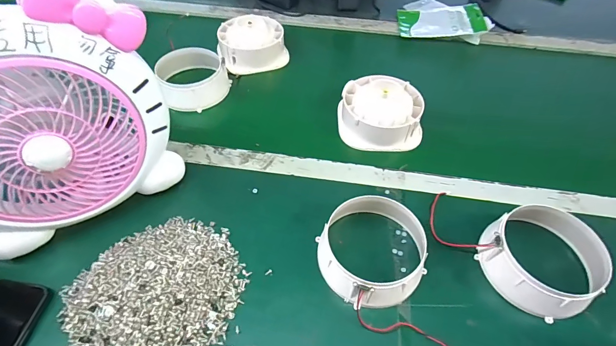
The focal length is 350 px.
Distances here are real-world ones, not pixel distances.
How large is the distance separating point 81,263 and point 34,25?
0.299 metres

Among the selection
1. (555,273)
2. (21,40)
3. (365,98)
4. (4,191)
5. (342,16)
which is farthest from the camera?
(342,16)

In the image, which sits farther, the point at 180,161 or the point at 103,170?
the point at 180,161

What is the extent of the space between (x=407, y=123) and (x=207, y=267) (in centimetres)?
35.7

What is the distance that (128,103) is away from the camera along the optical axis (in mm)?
384

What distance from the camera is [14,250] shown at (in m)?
0.404

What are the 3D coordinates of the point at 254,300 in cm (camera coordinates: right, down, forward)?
(-6.1, 14.6, 39.7)

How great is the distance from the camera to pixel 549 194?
1.655 feet

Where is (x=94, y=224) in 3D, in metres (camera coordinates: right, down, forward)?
(-0.279, 0.067, 0.454)

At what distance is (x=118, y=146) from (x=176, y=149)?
139 millimetres

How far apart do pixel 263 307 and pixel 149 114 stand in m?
0.260

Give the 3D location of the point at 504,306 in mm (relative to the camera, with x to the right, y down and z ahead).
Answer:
(234, 159, 412)

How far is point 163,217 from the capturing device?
0.476 meters

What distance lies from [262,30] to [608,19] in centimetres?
83.2

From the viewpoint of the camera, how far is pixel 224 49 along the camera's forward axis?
2.184 ft

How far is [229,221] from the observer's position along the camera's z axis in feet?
1.513

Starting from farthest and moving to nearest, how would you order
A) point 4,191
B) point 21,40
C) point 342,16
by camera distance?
point 342,16 → point 4,191 → point 21,40

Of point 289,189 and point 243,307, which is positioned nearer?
point 243,307

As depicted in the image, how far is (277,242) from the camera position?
1.452 ft

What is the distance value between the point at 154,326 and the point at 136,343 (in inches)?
0.87

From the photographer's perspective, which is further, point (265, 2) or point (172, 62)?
point (265, 2)

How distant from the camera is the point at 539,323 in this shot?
1.291 ft

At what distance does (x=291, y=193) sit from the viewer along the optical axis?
1.605ft
